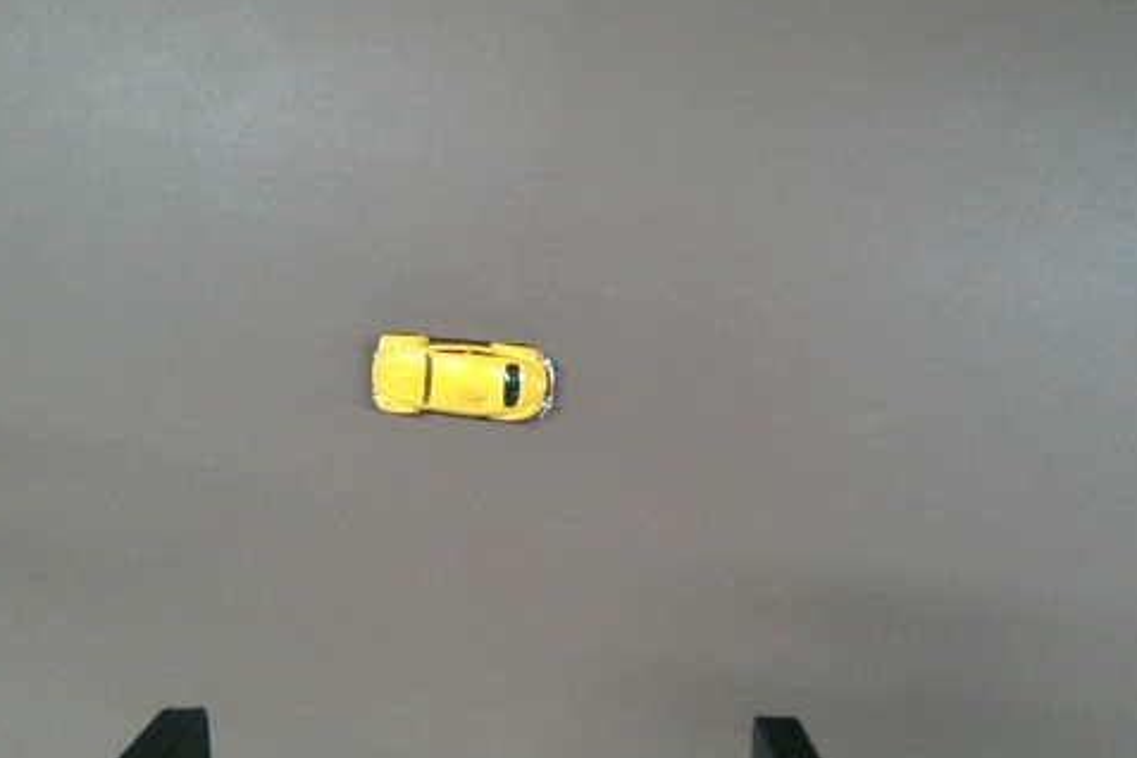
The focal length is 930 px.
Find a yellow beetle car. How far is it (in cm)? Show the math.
Pixel: (451, 377)
Endpoints: (372, 371), (550, 384)
Apparent span = sqrt((550 - 372)^2 + (384 - 371)^2) = 178 px
True span: about 10.6 cm
Depth = focal length * true span / apparent span = 930 * 10.6 / 178 = 55.4 cm
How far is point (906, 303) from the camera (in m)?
0.560
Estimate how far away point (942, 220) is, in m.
0.553
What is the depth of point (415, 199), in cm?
56.2
